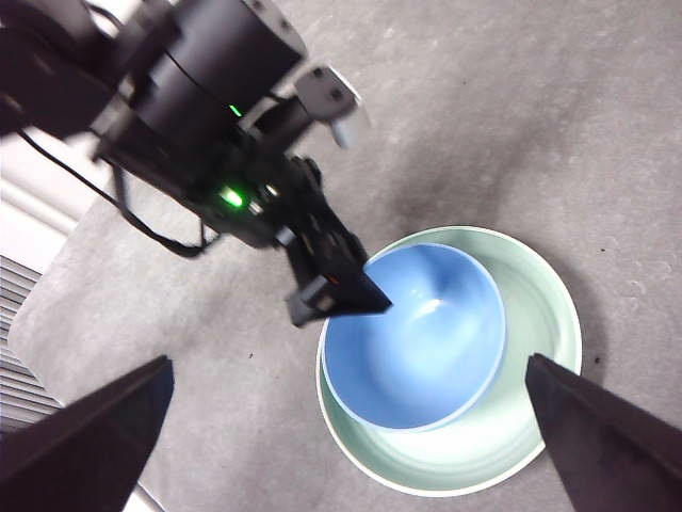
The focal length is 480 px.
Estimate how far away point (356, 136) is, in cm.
28.0
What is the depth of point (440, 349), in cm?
37.1
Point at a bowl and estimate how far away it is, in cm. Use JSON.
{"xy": [416, 341], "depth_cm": 38.2}
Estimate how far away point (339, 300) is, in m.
0.304
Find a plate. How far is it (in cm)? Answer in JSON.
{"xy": [509, 420], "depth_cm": 32.8}
